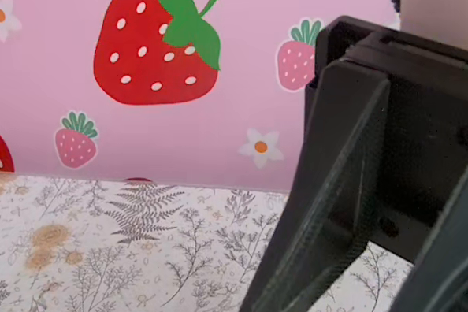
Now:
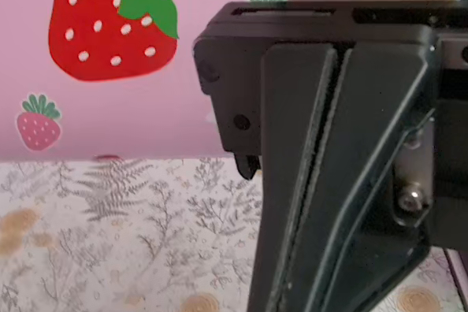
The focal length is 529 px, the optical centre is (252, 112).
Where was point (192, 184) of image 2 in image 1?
[223, 215]
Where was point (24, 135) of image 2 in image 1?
[60, 151]
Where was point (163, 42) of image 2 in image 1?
[204, 72]
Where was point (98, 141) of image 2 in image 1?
[131, 163]
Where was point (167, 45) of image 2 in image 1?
[208, 75]
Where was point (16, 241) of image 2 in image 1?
[48, 256]
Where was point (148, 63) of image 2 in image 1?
[188, 91]
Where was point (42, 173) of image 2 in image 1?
[76, 190]
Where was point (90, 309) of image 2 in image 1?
out of view
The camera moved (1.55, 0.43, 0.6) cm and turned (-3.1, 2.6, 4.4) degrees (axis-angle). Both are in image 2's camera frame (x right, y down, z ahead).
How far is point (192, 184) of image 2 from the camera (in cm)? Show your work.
Same point in image 1: (223, 215)
Lens distortion: small, but non-square pixels can throw off triangulation
Depth ≈ 66.4 cm
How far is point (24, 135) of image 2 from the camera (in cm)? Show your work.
Same point in image 1: (60, 151)
Lens distortion: small
Corrected for the turn = (60, 151) rotated by (3.1, -2.6, -4.4) degrees = (36, 139)
Parallax in x = 36 - 24 = 12 px
Pixels from centre = 36 - 252 = -216 px
Depth = (focal length × move right - pixels from centre × move ahead) / parallax = (529 × 1.55 - (-216) × 0.6) / 12 = (819.95 - (-129.6)) / 12 = 949.55 / 12 = 79.1 cm
